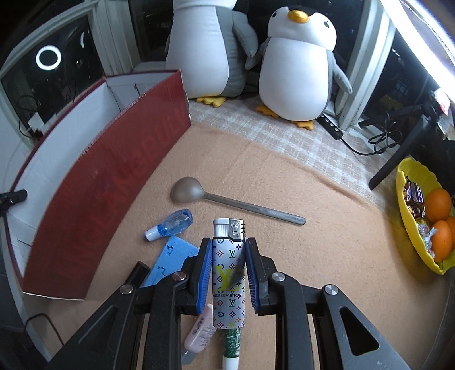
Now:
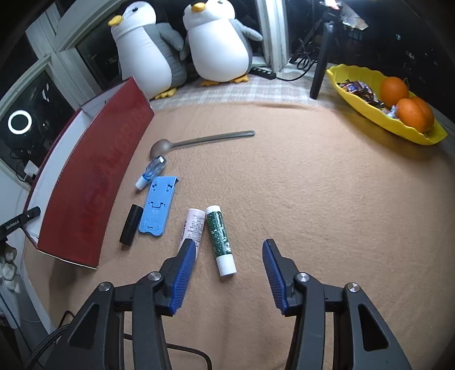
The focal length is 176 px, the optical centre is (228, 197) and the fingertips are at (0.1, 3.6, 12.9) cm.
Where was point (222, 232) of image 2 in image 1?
[237, 339]
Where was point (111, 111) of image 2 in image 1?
[142, 109]
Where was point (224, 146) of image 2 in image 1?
[267, 227]
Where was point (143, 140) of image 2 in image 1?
[167, 160]
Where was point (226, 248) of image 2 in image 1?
[236, 353]
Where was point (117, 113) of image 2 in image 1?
[148, 115]
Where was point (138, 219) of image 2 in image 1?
[142, 279]
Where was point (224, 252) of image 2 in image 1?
[233, 355]
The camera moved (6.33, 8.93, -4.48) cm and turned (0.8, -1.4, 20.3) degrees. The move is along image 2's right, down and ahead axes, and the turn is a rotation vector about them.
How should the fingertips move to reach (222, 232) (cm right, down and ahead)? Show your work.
Same point in image 1: (237, 339)
Lens distortion: too large to triangulate
Depth ≈ 16.7 cm
Right of the camera = (x − centre x) × depth ÷ focal length = (222 − 228) × 16.7 ÷ 176 = -0.6 cm
Down from the camera = (y − centre y) × depth ÷ focal length = (232 − 197) × 16.7 ÷ 176 = 3.3 cm
Offset = (right, down, depth) − fingertips = (-0.6, 3.3, 16.7) − (0.1, 3.6, 12.9) = (-0.7, -0.3, 3.8) cm
If I closed now, would that point be between the fingertips? no
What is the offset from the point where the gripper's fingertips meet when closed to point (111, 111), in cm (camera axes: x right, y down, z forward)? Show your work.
Same point in image 1: (142, 109)
Lens distortion: too large to triangulate
Depth ≈ 20.5 cm
Right of the camera ≈ -18.3 cm
Down from the camera ≈ -13.5 cm
Offset = (right, down, depth) − fingertips = (-18.3, -13.5, 20.5) − (0.1, 3.6, 12.9) = (-18.4, -17.1, 7.6) cm
If I closed now, would that point be between the fingertips? no
